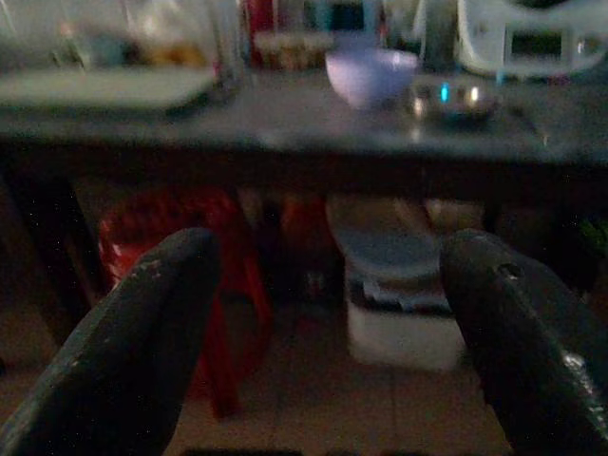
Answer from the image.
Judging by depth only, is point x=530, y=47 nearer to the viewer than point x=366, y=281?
Yes.
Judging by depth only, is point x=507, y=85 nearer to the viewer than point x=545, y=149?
No.
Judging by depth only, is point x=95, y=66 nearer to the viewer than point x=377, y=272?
Yes.
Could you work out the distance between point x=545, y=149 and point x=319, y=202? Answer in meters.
~0.664 m.
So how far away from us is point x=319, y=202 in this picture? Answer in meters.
~1.068 m.
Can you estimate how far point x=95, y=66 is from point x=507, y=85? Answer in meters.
~0.793 m.
